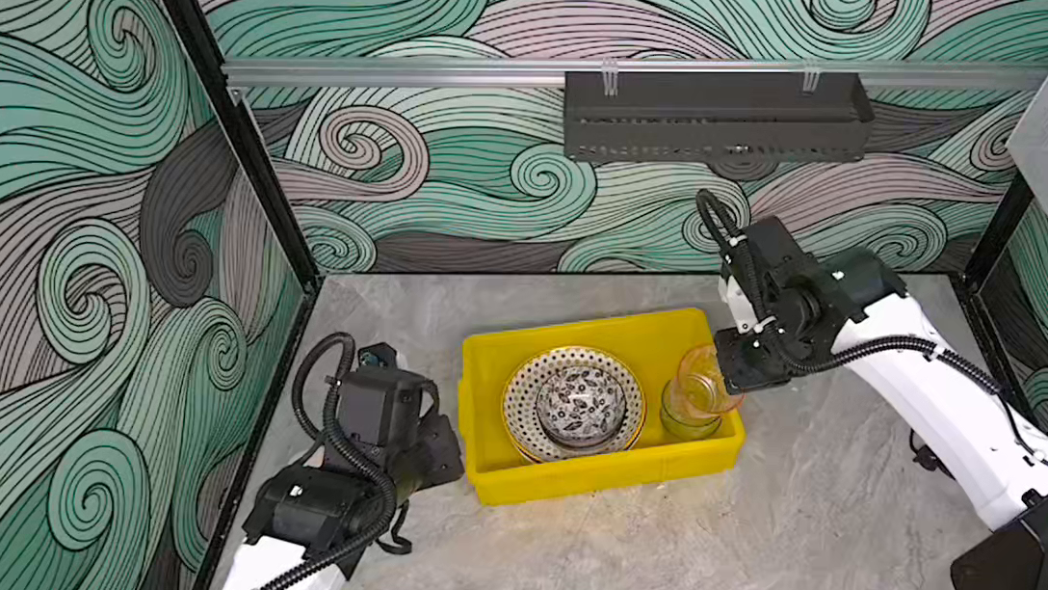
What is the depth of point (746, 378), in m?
0.721
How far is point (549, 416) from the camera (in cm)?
93.8
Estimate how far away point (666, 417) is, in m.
0.903
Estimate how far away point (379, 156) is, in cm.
110.2
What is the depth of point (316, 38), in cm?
95.2
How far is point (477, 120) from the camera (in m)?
1.049
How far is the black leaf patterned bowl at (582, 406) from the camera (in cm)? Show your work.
Actual span: about 10.9 cm
Edge pixels: (582, 365), (582, 446)
Span in pixels = 446 - 365 = 81 px
Focal length: about 700 px
Distance from the camera = focal length * actual span / span in pixels = 700 * 10.9 / 81 = 94.2 cm
